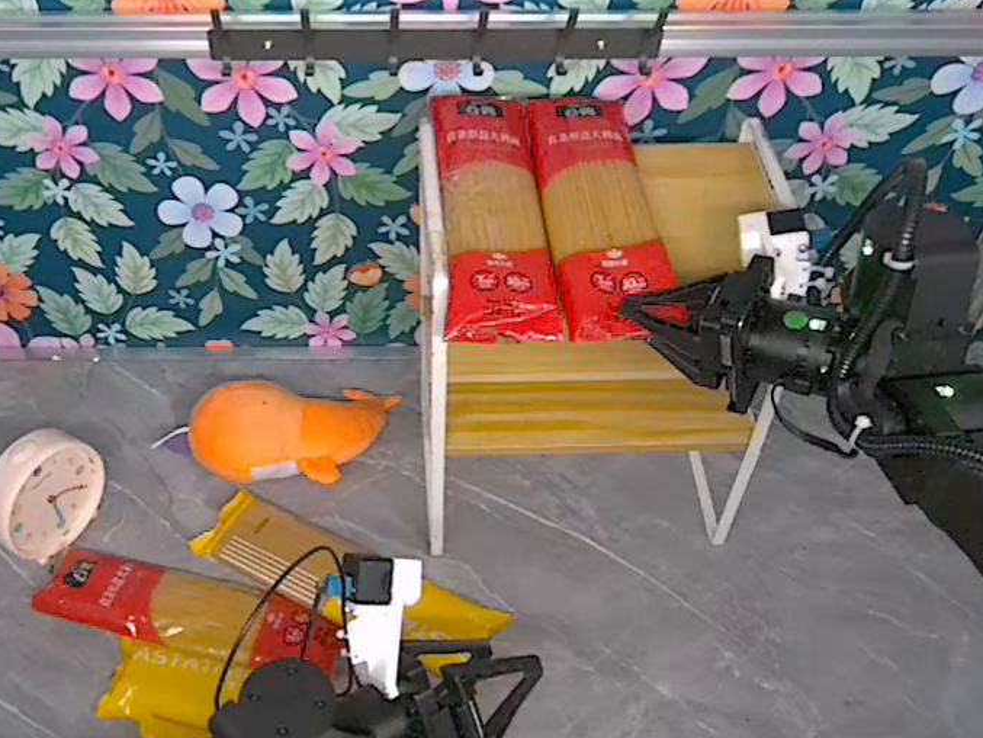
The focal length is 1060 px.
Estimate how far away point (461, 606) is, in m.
1.01
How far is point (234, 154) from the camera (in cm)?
107.1
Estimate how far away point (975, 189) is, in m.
1.10
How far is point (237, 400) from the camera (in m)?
1.08
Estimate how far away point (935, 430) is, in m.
0.59
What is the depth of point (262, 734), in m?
0.60
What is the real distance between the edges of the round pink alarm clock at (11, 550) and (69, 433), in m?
0.12
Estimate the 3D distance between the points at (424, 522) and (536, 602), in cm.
13.3
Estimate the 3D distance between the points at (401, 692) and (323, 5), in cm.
61.2
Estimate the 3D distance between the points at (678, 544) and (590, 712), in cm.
21.1
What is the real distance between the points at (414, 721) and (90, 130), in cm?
68.1
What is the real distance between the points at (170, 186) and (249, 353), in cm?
23.2
